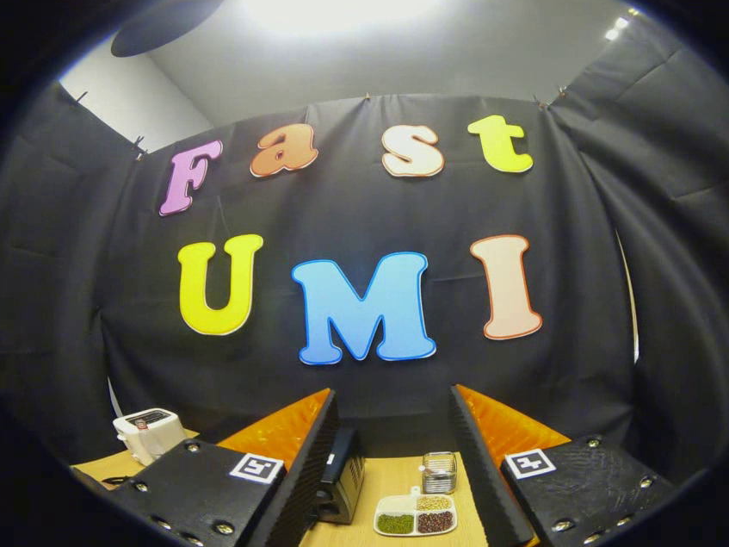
* **the surface at (512, 139) camera range:** 27.6 inches
* **the oven located at (342, 482) distance from lens:** 13.4 inches
* **the surface at (373, 83) distance from viewpoint:** 56.5 inches
* **depth diff the surface at (540, 172) - the surface at (585, 249):** 3.9 inches
* **the surface at (348, 258) z distance from camera:** 26.8 inches
* **spatial distance the oven located at (342, 482) to the surface at (512, 139):** 43.7 inches
* **dist the surface at (373, 83) to the surface at (540, 172):** 56.6 inches
* **the surface at (305, 372) camera distance:** 25.3 inches
